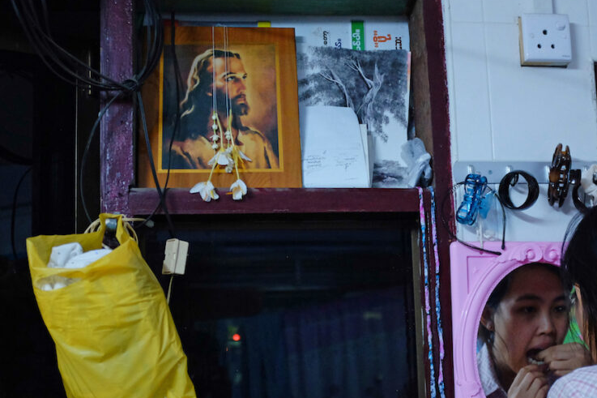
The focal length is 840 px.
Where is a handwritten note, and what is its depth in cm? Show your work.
Position in the image: (332, 147)
Edge pixels: (317, 105), (346, 187)
Size in pixels = √((346 - 317)² + (187 - 105)²) = 87 px
Actual size ≈ 14.9 cm
Distance from the camera = focal length · actual size / size in pixels = 840 · 14.9 / 87 = 143.9 cm
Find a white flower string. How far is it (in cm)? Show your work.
Position in the image: (223, 138)
Edge pixels: (218, 198), (224, 28)
Size in pixels = √((224 - 218)² + (198 - 28)²) = 170 px
Actual size ≈ 28.0 cm
Distance from the camera = focal length · actual size / size in pixels = 840 · 28.0 / 170 = 138.4 cm
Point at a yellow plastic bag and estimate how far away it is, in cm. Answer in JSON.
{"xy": [113, 335], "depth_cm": 123.6}
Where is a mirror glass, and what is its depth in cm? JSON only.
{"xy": [522, 343], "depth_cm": 141.7}
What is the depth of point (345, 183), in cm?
143.4
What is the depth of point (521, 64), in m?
1.467
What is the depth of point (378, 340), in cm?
145.6
